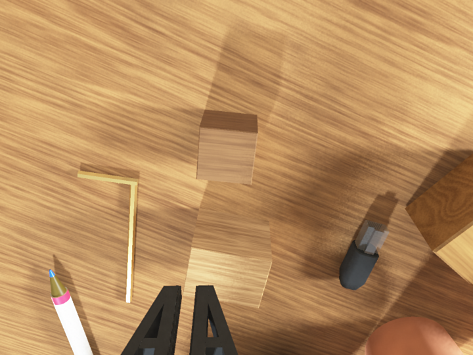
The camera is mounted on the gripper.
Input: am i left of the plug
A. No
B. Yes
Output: B.
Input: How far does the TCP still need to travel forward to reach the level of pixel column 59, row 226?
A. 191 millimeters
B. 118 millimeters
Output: B.
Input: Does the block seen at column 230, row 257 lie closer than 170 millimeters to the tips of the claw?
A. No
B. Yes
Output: B.
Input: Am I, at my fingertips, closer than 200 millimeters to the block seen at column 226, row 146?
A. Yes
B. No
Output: A.
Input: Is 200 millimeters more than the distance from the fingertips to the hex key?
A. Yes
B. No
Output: A.
